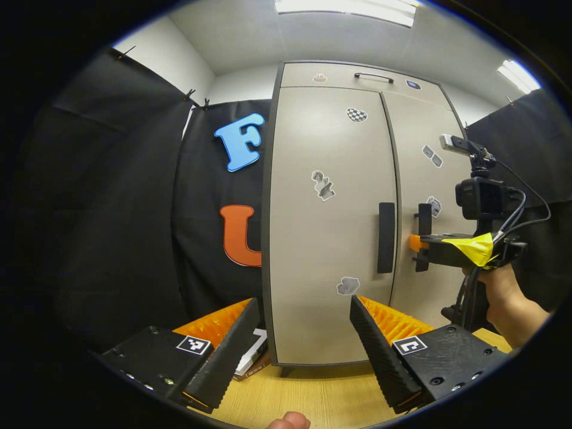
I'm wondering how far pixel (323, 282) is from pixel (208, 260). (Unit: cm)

Approx. 62.0 centimeters

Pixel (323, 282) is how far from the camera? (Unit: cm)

Approx. 32.9 centimeters

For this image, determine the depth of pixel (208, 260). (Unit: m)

Approx. 0.780 meters

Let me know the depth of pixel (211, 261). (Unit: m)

Approx. 0.781 meters

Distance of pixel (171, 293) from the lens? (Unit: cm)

Approx. 64.6 centimeters

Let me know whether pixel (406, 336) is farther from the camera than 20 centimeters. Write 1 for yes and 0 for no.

0

